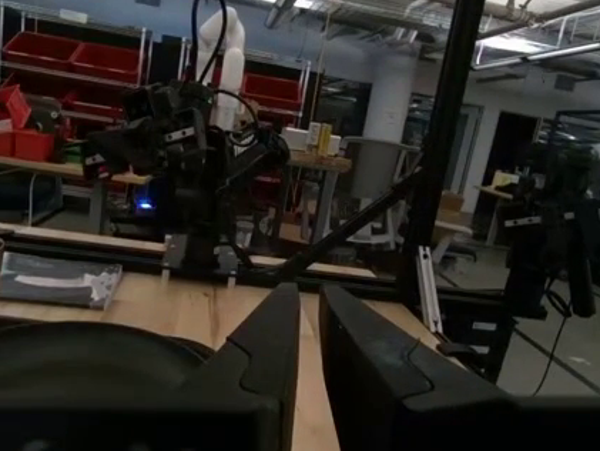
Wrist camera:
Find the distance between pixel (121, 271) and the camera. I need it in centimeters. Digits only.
76.4
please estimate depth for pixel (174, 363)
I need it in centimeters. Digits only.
45.7
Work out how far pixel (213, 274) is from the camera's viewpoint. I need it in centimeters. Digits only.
78.1
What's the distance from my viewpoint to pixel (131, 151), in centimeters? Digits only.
55.2
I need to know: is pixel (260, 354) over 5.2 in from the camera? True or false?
False.
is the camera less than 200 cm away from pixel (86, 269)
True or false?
True.
